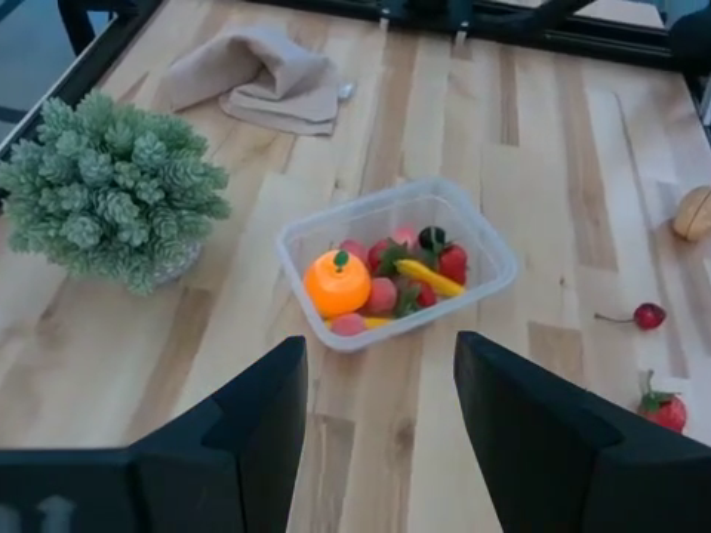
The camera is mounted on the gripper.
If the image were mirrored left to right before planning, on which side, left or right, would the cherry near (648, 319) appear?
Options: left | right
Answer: left
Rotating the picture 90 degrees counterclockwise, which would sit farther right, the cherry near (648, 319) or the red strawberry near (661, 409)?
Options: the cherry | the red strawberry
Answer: the red strawberry
